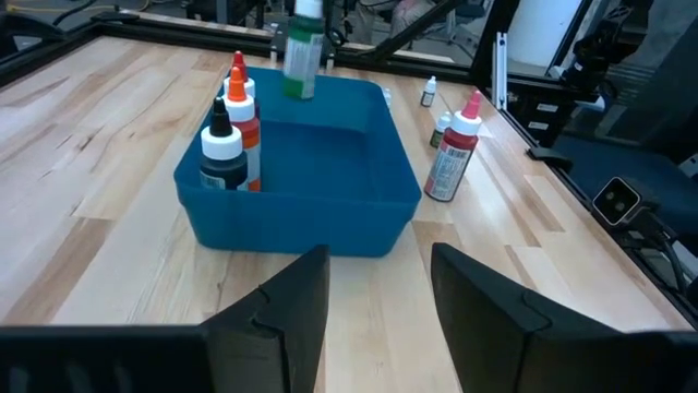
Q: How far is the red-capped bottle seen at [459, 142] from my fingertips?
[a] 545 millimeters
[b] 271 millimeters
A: [b]
